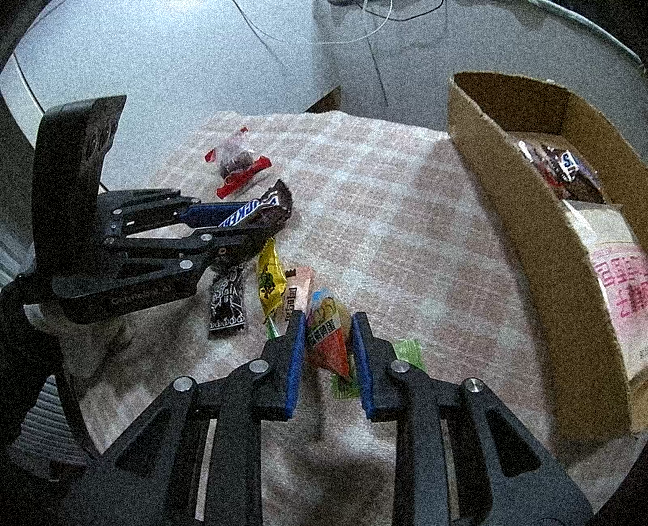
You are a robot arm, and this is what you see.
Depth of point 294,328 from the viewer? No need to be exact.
about 10 centimetres
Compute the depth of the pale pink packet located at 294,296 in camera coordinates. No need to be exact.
about 13 centimetres
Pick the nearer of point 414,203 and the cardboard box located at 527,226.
the cardboard box located at 527,226
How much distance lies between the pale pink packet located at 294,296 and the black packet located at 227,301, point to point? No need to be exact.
about 5 centimetres
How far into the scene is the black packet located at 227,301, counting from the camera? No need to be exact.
about 14 centimetres
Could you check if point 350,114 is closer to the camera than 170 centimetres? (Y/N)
Y
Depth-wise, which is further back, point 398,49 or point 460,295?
point 398,49
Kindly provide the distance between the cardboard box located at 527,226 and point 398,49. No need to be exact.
about 57 centimetres
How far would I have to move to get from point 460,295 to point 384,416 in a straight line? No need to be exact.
about 8 centimetres
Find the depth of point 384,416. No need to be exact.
about 6 centimetres
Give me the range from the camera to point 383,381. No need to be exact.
about 7 centimetres
